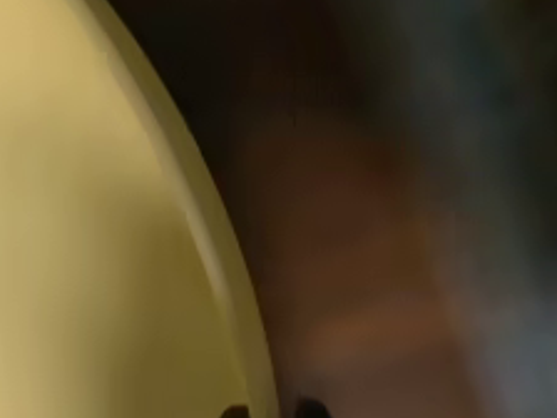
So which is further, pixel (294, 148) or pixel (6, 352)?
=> pixel (294, 148)
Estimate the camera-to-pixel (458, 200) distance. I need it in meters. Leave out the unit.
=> 0.281
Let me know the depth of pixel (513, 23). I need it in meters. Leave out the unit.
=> 0.282
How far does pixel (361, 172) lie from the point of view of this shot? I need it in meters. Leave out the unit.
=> 0.288
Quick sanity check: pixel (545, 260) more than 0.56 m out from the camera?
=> No.
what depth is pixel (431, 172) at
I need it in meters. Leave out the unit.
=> 0.285
